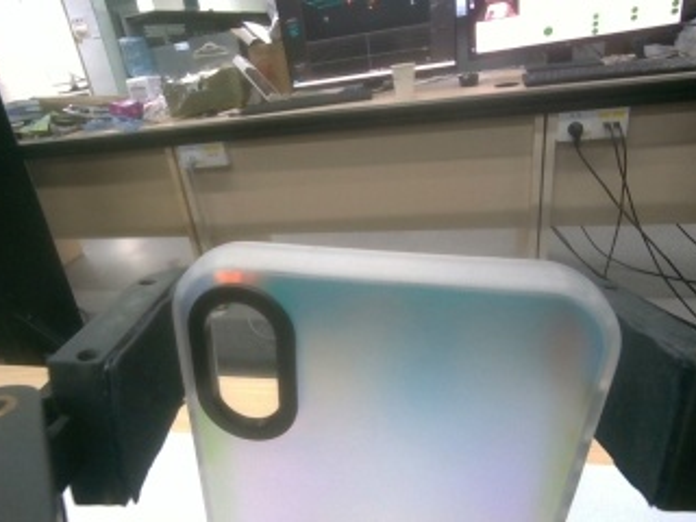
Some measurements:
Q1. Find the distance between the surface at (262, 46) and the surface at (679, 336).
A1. 1856 millimetres

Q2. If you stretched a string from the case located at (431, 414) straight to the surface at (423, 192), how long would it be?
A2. 1523 millimetres

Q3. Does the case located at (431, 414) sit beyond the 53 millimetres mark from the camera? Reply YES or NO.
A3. YES

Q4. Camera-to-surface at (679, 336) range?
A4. 76 millimetres

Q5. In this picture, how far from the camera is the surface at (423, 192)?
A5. 1559 millimetres

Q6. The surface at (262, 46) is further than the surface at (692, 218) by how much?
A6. 310 millimetres

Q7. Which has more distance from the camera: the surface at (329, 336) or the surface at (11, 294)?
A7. the surface at (11, 294)

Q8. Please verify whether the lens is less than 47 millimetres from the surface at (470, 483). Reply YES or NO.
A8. NO

